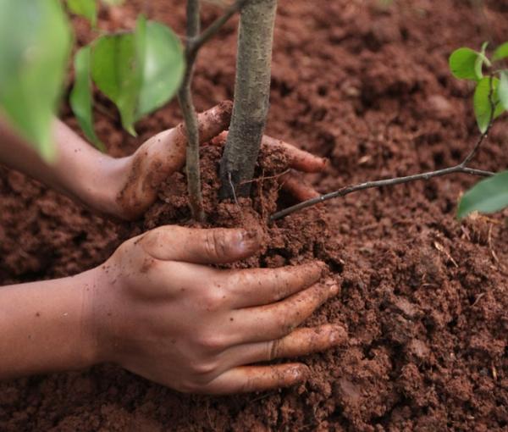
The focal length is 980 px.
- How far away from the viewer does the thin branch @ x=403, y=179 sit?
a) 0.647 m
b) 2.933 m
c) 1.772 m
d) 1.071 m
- a)
